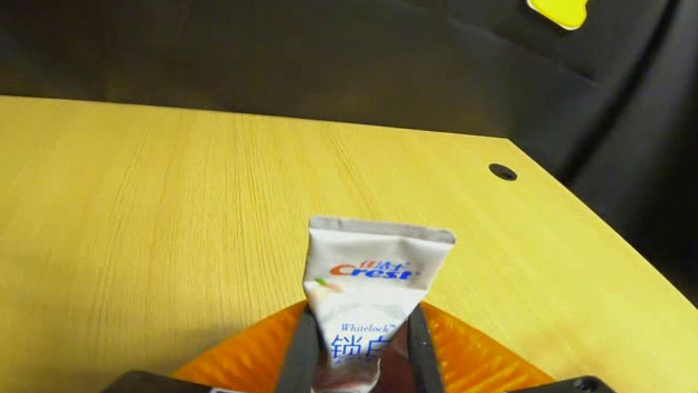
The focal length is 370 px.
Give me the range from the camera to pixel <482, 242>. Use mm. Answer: I'd estimate 396 mm.
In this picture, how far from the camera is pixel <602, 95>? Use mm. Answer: About 609 mm.
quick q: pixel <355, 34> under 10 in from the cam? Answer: No.
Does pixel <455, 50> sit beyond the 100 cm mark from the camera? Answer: No.
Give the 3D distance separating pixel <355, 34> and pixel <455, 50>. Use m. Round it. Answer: Close to 0.16 m.
